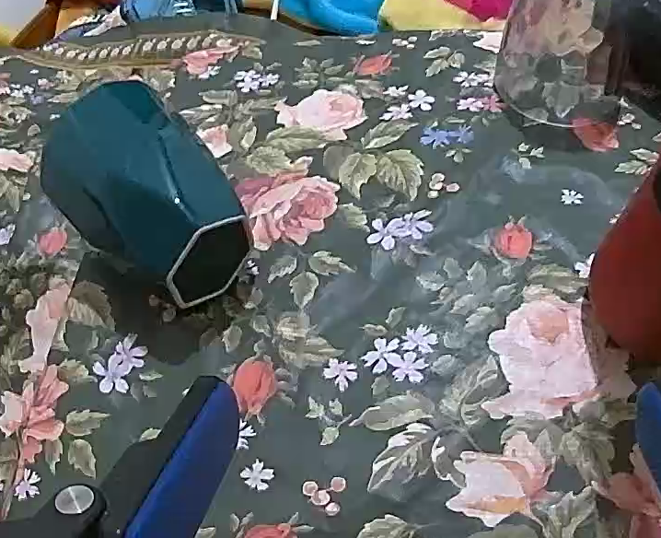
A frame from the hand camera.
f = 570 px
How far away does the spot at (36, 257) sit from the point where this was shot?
30.8cm
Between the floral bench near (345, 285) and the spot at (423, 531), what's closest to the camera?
The spot at (423, 531)
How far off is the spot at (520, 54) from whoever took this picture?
26.3cm
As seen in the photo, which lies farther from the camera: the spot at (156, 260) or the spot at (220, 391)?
The spot at (156, 260)
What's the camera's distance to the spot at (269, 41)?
36.2cm
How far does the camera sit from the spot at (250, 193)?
27.8cm
